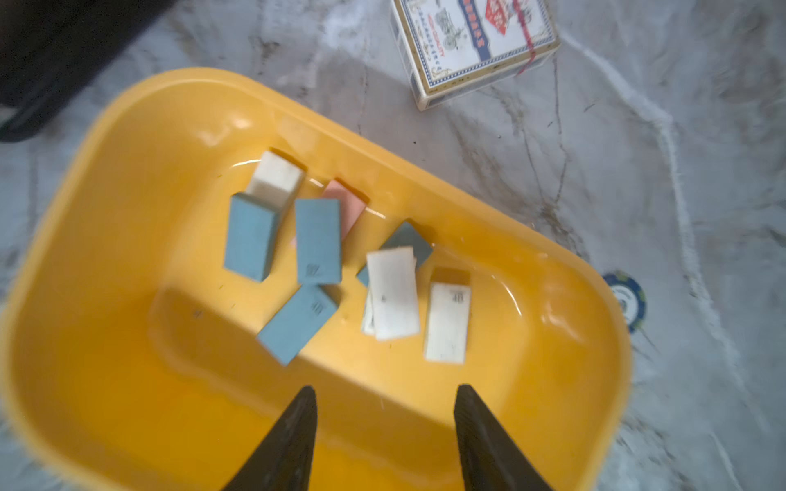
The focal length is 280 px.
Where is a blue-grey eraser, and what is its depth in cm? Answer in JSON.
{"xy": [304, 314], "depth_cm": 16.1}
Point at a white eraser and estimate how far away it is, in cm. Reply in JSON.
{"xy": [448, 302], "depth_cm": 16.6}
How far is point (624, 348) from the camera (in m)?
0.117
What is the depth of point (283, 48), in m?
0.175
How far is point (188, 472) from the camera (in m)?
0.122
